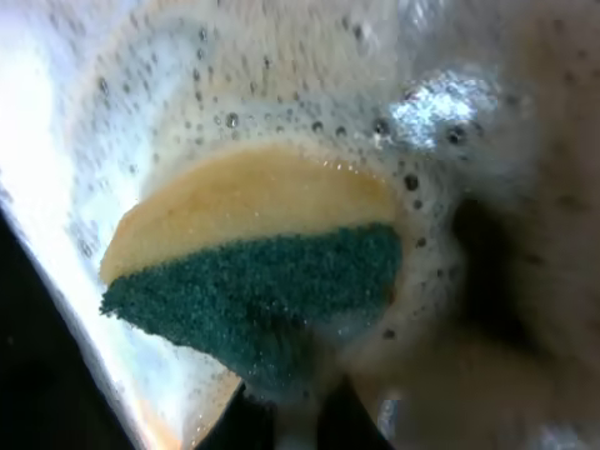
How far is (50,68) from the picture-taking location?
8.9 cm

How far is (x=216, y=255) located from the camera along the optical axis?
7.4 centimetres

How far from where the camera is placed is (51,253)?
108 mm

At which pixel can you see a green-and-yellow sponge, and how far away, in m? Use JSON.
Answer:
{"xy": [260, 275], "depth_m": 0.072}

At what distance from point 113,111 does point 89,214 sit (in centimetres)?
2.8

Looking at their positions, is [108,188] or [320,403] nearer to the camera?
[320,403]

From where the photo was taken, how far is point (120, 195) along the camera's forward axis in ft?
0.31

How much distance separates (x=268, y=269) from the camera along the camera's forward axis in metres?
0.07

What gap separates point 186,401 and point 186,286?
4.9 cm

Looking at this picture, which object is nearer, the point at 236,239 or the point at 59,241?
the point at 236,239

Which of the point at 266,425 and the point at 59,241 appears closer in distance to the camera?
the point at 266,425

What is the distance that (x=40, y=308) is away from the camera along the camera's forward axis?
111mm

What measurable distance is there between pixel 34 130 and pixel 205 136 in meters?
0.05

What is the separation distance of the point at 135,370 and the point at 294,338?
0.204 ft

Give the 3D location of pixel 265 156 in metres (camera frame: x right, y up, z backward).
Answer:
(-0.007, 0.013, -0.078)

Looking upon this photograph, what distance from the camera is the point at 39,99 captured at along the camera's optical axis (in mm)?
93

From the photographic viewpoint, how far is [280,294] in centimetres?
7.2

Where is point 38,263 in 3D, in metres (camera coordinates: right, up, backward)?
(-0.073, -0.011, -0.111)
